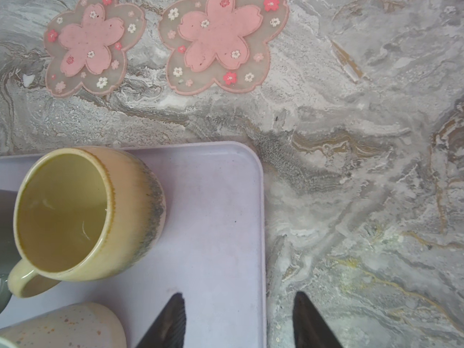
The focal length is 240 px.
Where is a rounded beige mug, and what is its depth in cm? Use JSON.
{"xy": [89, 210], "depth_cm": 23.3}
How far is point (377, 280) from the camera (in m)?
0.203
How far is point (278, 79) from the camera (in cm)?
25.5
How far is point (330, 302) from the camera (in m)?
0.207
